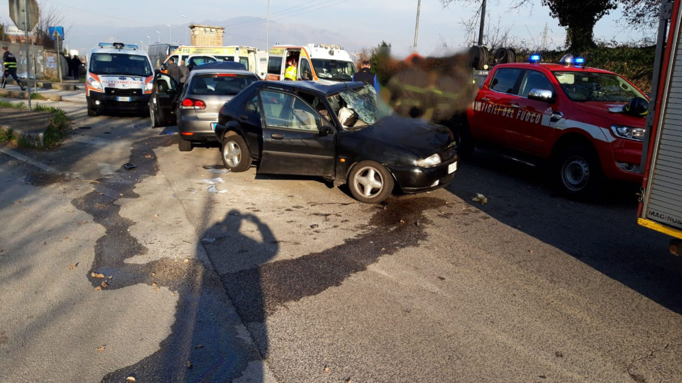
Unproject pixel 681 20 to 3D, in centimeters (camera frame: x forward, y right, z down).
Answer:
(422, 269, -136)

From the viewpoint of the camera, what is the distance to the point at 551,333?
159 inches

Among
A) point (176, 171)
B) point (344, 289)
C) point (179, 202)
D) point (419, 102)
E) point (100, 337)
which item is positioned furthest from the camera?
point (419, 102)

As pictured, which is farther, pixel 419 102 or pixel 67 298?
pixel 419 102

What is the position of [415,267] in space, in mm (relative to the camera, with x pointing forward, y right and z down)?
(5242, 732, 753)

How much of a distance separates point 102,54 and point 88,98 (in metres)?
1.63

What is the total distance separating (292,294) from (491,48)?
17.7 meters

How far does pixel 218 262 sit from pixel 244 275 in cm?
45

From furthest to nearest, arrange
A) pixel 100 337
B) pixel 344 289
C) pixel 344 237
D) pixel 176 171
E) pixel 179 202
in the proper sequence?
pixel 176 171
pixel 179 202
pixel 344 237
pixel 344 289
pixel 100 337

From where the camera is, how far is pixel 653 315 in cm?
438

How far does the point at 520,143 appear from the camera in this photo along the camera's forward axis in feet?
28.9

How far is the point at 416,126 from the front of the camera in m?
7.84

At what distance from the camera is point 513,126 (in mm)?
8906

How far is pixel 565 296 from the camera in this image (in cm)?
467

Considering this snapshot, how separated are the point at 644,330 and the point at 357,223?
336cm

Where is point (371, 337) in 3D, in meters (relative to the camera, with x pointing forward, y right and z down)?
(3.91, 0.22, 1.07)

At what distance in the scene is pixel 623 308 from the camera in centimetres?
447

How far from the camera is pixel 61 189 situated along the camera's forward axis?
786 cm

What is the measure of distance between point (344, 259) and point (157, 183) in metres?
4.23

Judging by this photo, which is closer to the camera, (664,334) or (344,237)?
(664,334)

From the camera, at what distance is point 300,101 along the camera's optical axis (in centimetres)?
788

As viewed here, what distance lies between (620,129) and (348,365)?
5.48 m

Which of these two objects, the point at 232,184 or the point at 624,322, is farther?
the point at 232,184
